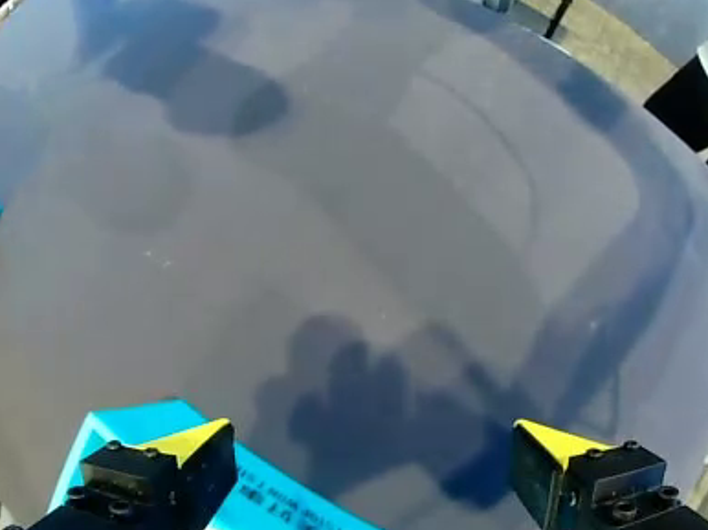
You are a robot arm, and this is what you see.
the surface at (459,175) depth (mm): 391
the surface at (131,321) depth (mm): 350
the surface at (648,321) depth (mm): 350
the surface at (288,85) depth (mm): 420
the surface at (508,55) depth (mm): 440
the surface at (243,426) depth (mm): 326
